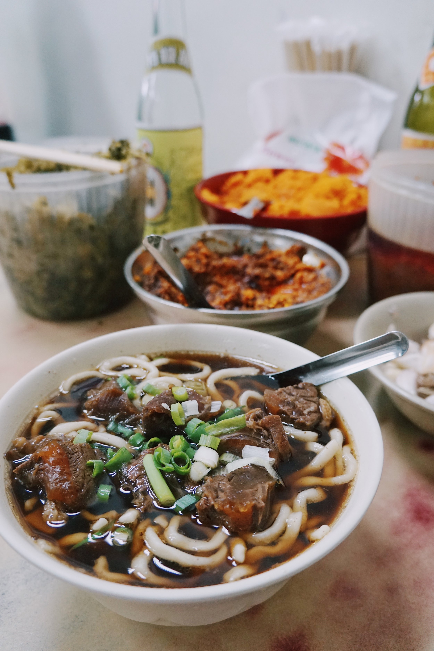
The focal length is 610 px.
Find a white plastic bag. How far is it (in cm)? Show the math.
Location: (317, 122)
Opposite edges: (254, 127), (390, 115)
Size in pixels = sqrt((390 - 254)^2 + (127 - 115)^2) = 137 px
True size ≈ 14.3 cm
Distance = focal length * true size / size in pixels = 610 * 14.3 / 137 = 63.7 cm
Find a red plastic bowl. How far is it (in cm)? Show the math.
Location: (309, 226)
Opposite edges: (194, 193), (358, 234)
Size in pixels = sqrt((358 - 194)^2 + (234 - 193)^2) = 169 px
True size ≈ 14.3 cm
Distance = focal length * true size / size in pixels = 610 * 14.3 / 169 = 51.6 cm
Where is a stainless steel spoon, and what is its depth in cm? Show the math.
Location: (341, 361)
Opposite edges: (255, 379), (408, 342)
Size in pixels = sqrt((408 - 255)^2 + (379 - 342)^2) = 157 px
True size ≈ 8.7 cm
Distance = focal length * true size / size in pixels = 610 * 8.7 / 157 = 33.8 cm
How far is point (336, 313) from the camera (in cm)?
50.5
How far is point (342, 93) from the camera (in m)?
0.610
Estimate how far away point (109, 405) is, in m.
0.338
